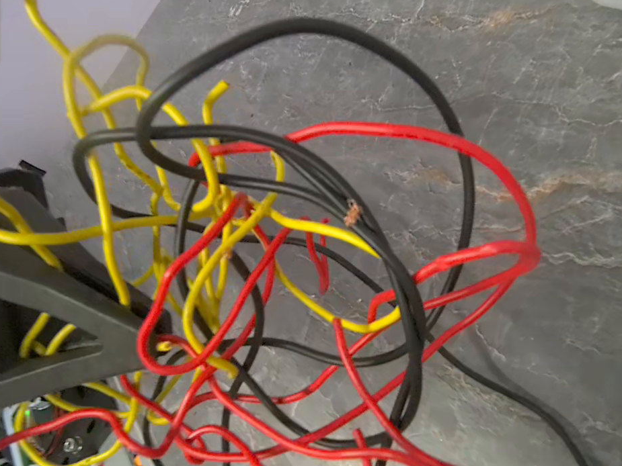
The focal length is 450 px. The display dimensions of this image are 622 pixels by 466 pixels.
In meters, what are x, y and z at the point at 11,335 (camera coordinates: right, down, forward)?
(-0.107, 0.036, 0.171)

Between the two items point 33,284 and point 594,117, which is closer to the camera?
point 33,284

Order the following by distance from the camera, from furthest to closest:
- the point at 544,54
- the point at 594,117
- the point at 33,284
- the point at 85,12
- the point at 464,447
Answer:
the point at 85,12 > the point at 544,54 > the point at 594,117 > the point at 464,447 > the point at 33,284

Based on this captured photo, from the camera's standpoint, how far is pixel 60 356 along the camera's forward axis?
0.16m

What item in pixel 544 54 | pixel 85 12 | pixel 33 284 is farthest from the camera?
pixel 85 12

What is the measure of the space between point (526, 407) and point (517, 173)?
11.2cm

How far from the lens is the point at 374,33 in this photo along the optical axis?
33.4 centimetres

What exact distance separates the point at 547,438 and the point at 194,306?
155mm

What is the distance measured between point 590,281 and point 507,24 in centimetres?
15.7

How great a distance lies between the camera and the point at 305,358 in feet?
0.88

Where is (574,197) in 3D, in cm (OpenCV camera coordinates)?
(12.8, -1.6, 21.0)

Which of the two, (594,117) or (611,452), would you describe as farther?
(594,117)

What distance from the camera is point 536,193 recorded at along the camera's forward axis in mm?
222

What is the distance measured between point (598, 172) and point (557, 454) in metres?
0.12

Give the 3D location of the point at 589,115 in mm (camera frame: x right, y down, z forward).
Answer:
(141, -55, 221)

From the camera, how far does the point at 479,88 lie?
0.871ft

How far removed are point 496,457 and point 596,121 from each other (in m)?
0.16

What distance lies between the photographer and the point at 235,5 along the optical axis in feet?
1.52

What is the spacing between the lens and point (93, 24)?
1.946 ft

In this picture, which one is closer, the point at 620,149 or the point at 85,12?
the point at 620,149

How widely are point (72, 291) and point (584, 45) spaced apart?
10.29 inches

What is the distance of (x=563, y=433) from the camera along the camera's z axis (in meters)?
0.17

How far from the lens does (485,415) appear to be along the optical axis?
7.75 inches
